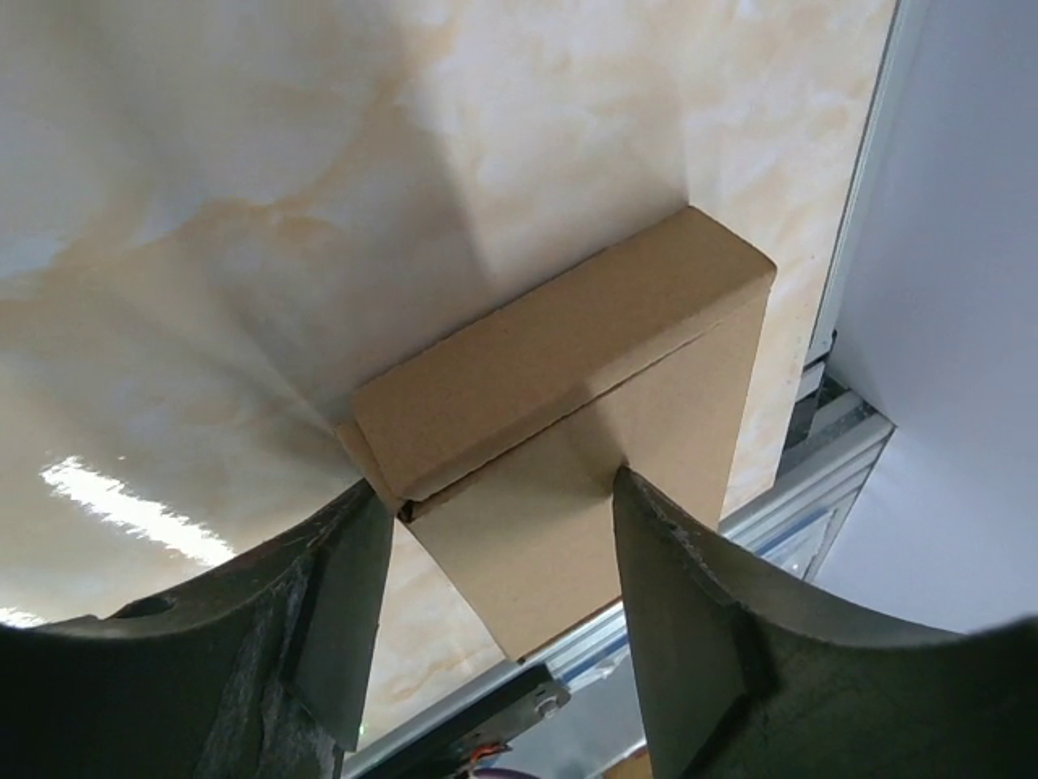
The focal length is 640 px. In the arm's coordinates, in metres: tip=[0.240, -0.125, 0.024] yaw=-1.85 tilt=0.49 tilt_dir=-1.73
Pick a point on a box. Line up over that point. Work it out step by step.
Box: pixel (495, 437)
Where the gripper would land: (503, 481)
Gap right in the image: about -0.007 m
Gap up in the image: about 0.031 m
Image right, in the arm's axes = (cos(yaw), sin(yaw)) = (cos(-1.85), sin(-1.85)) = (-0.276, -0.961)
Image up, in the arm's axes = (-sin(yaw), cos(yaw)) = (0.961, -0.276)
Move = gap right * image right + gap up * image up = -0.007 * (-0.276, -0.961) + 0.031 * (0.961, -0.276) = (0.032, -0.002) m
Goal = tip + move = (0.240, -0.125) + (0.032, -0.002) = (0.272, -0.127) m
Length of the move = sqrt(0.032^2 + (-0.002)^2) = 0.032 m
Already lined up (within 0.02 m)? 0.032 >= 0.02, so no
